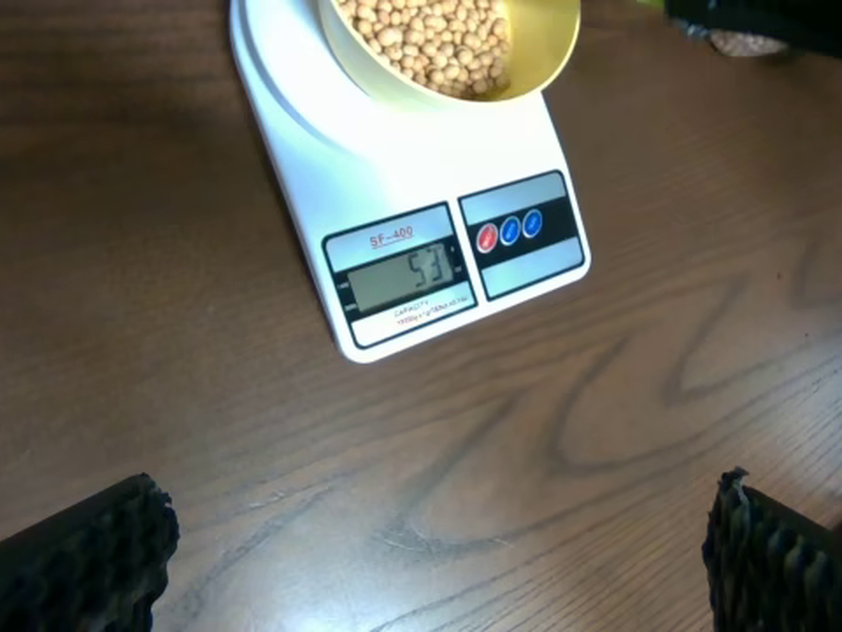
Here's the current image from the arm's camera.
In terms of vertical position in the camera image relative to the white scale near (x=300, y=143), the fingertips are further down.
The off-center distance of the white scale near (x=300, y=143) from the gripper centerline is 6.6 cm left.
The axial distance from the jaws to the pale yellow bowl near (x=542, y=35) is 22.6 cm.
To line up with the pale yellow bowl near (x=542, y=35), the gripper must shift right.
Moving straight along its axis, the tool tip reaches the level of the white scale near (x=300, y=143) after 19.6 cm.
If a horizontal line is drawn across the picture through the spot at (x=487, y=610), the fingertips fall above it.
